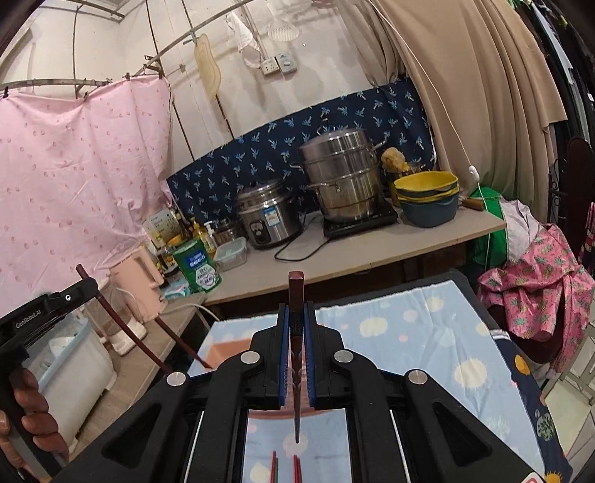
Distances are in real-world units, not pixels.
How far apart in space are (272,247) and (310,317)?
926 millimetres

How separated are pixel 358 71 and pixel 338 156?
70.4 centimetres

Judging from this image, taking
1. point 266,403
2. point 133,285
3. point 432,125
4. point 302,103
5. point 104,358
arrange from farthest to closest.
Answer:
point 302,103 > point 432,125 > point 133,285 > point 104,358 > point 266,403

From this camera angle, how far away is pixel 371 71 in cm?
96.1

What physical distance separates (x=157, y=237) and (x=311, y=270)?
0.771 m

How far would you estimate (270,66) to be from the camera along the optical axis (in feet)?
3.302

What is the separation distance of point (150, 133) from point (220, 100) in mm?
433

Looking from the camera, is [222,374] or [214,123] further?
[214,123]

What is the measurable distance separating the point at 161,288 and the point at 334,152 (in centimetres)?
92.1

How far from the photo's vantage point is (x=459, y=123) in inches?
31.34

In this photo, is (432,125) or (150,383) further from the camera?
(432,125)

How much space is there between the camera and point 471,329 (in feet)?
1.118

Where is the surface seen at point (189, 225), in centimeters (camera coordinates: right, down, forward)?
(-60.6, -9.4, 124.4)

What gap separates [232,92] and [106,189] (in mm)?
834

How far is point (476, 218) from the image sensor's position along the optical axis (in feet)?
2.102

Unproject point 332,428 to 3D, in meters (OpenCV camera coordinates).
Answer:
(0.054, 0.284, 0.280)

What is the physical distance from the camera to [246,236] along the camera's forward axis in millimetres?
1201

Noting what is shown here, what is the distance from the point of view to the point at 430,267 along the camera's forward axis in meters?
0.760

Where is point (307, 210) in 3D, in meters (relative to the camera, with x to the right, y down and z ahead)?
(0.051, -0.165, 1.267)

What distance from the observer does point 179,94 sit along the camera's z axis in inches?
44.04

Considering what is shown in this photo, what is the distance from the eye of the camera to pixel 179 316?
2.226ft

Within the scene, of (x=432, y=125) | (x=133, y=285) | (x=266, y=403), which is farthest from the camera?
(x=432, y=125)

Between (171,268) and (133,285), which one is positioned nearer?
(133,285)
